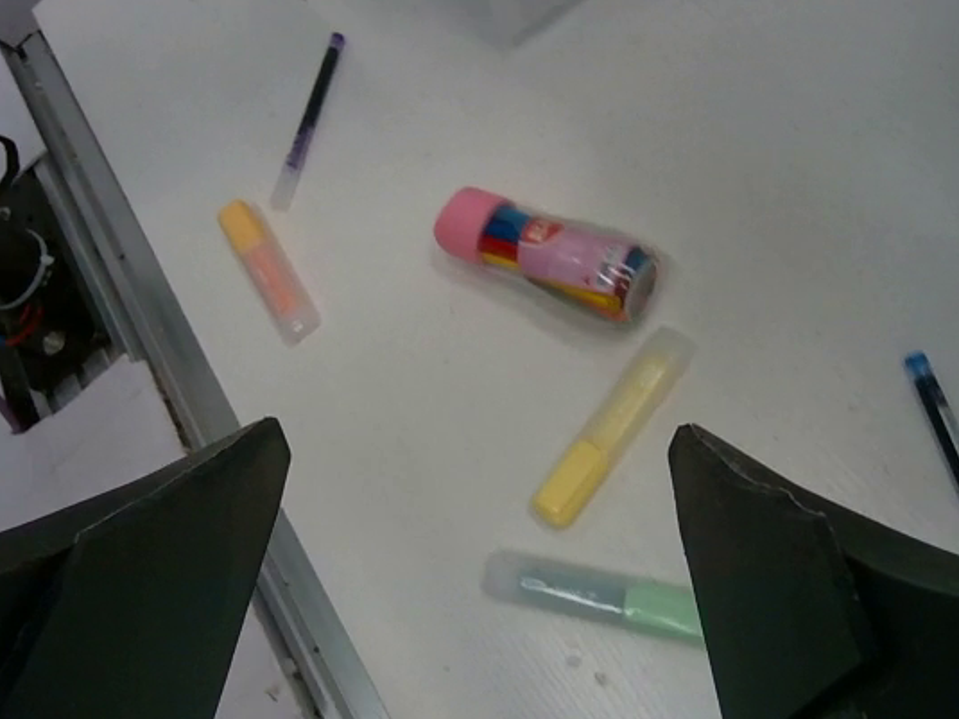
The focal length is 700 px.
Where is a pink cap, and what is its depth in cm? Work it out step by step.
Location: (461, 223)
Edge pixels: (452, 255), (479, 191)
Apparent span = √((479 - 452)² + (255 - 191)²) = 69 px
True span ≈ 3.9 cm
Distance = focal length · true span / apparent span = 700 · 3.9 / 69 = 39.6 cm
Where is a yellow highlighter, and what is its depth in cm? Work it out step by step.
Location: (660, 363)
Edge pixels: (545, 519), (681, 334)
Apparent span = √((681 - 545)² + (519 - 334)²) = 230 px
True span ≈ 11.9 cm
Distance = focal length · true span / apparent span = 700 · 11.9 / 230 = 36.2 cm
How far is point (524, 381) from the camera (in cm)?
39.7
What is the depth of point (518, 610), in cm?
36.2
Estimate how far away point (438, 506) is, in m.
0.392
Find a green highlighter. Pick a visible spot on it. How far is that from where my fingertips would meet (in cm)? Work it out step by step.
Where the fingertips would meet: at (477, 438), depth ≈ 14.9 cm
Green highlighter: at (653, 608), depth ≈ 32.8 cm
Forward = object depth - fingertip depth = 32.8 - 14.9 = 17.9 cm
Right of the fingertips ≈ 7.5 cm
Down from the fingertips ≈ 10.0 cm
Straight-line distance = √(forward² + right² + down²) = √(17.9² + 7.5² + 10.0²) = 21.8 cm
